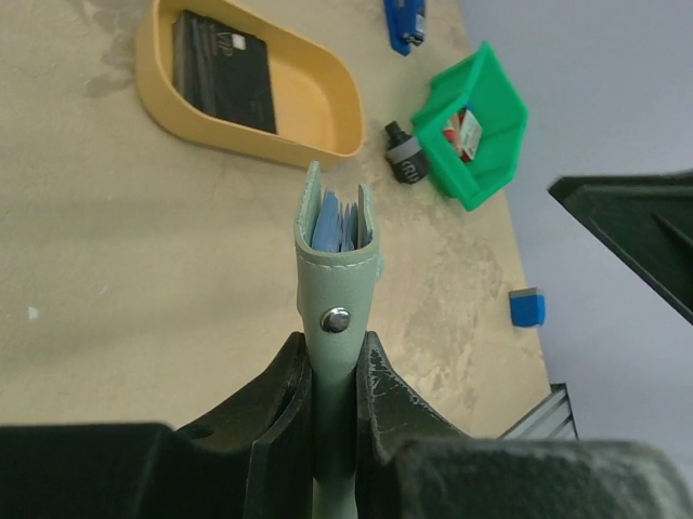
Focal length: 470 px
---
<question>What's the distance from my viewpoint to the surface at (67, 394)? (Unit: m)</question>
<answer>0.257 m, roughly.</answer>
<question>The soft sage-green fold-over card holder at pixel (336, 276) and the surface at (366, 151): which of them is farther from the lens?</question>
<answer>Looks like the surface at (366, 151).</answer>
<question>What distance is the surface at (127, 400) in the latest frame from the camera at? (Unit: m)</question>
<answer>It's about 0.277 m away.</answer>
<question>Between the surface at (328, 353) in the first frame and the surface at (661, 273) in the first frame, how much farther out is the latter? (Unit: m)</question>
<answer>That's about 0.098 m.</answer>
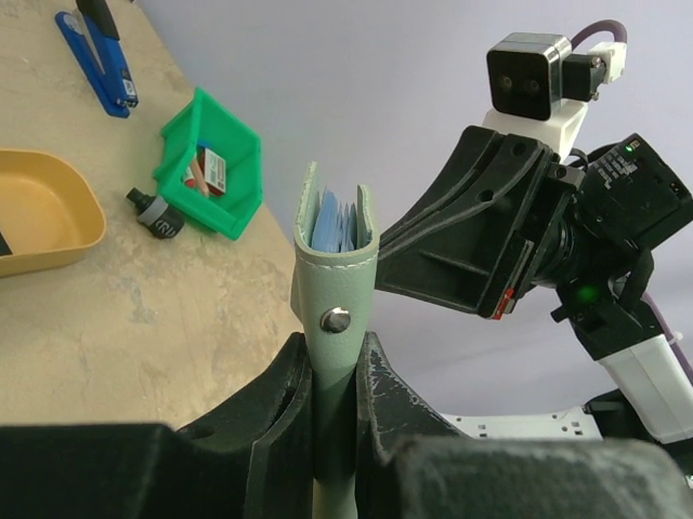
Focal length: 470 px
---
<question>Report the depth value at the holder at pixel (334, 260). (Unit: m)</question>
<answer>Maybe 0.100 m.</answer>
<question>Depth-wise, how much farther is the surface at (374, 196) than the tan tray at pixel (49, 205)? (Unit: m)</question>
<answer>Something like 0.318 m.</answer>
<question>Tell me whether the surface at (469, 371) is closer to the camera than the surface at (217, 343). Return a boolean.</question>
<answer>False</answer>
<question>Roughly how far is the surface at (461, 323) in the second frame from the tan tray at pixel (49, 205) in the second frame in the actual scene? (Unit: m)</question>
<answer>Close to 0.603 m.</answer>
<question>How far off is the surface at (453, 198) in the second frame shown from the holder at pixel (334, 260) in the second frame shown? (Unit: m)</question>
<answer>Looks like 0.168 m.</answer>
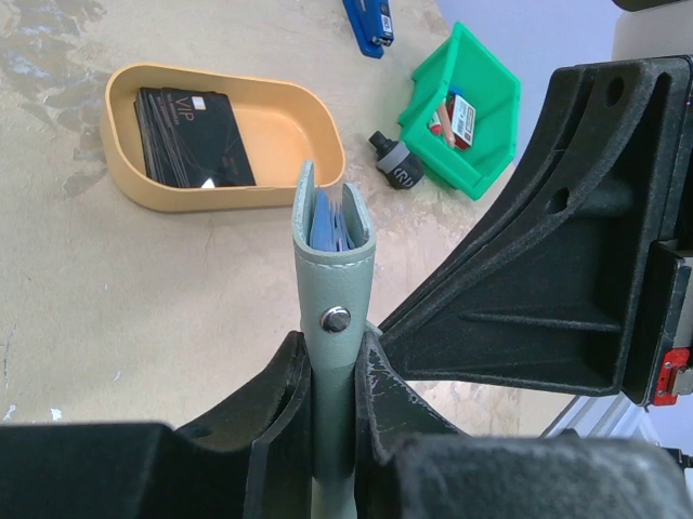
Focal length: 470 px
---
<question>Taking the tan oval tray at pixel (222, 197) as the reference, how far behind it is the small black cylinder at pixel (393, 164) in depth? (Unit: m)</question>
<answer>Depth difference is 0.134 m.</answer>
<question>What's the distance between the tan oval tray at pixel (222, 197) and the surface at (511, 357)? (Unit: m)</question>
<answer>I'd say 0.255 m.</answer>
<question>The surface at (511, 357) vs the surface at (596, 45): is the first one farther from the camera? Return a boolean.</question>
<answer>False</answer>
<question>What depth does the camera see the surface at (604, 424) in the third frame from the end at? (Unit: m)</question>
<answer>Looks like 0.658 m.</answer>
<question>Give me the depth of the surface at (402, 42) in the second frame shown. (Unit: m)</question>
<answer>Somewhere near 0.693 m.</answer>
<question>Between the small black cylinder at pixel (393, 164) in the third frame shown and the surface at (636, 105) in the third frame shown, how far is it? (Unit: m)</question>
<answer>About 0.371 m apart.</answer>
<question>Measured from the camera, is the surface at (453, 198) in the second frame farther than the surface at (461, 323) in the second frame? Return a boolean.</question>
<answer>False</answer>
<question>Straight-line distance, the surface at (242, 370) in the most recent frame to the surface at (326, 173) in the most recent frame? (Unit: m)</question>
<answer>roughly 0.189 m</answer>
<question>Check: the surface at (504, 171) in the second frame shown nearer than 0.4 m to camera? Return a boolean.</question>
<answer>True</answer>
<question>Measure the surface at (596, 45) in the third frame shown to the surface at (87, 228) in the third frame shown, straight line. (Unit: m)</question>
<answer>Roughly 0.622 m in a straight line.</answer>
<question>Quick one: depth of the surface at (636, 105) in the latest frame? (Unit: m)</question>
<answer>That's 0.117 m.</answer>
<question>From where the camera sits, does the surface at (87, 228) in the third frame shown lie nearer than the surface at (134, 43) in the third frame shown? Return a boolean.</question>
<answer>True</answer>
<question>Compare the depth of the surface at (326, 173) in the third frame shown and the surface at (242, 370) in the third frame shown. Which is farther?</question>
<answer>The more distant is the surface at (326, 173) in the third frame shown.</answer>
